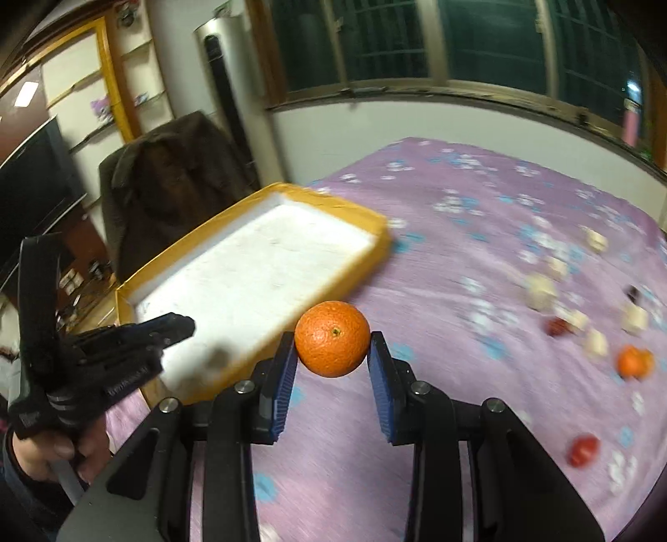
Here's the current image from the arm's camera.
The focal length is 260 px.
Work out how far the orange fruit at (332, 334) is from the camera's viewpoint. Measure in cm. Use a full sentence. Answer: From where the picture was taken, the orange fruit at (332, 334) is about 10.3 cm away.
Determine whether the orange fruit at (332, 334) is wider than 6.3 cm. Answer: No
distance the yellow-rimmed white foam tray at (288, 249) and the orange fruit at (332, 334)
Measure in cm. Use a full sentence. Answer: The direct distance between the yellow-rimmed white foam tray at (288, 249) and the orange fruit at (332, 334) works out to 25.0 cm.
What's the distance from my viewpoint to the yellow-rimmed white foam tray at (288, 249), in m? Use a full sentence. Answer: In camera coordinates, the yellow-rimmed white foam tray at (288, 249) has a depth of 0.339 m.
